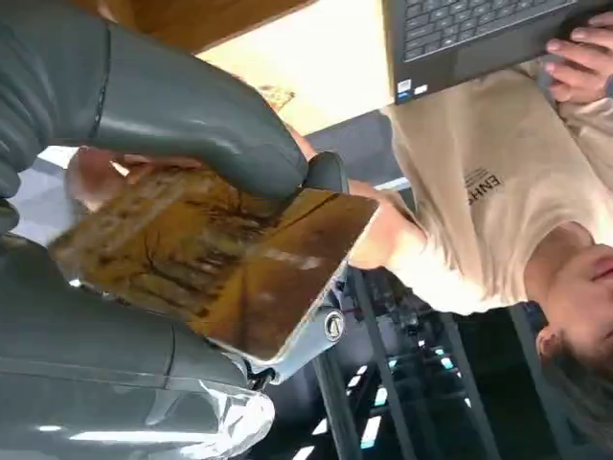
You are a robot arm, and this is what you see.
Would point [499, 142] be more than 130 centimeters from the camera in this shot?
No.
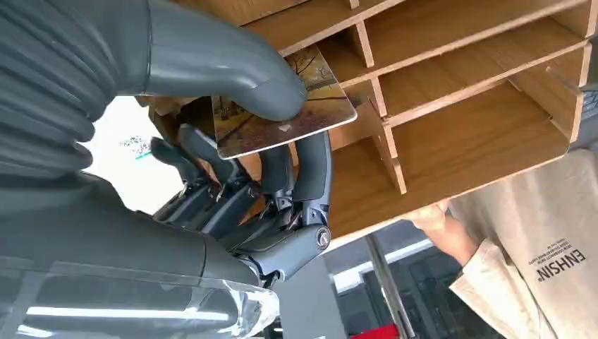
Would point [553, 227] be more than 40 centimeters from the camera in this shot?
Yes.
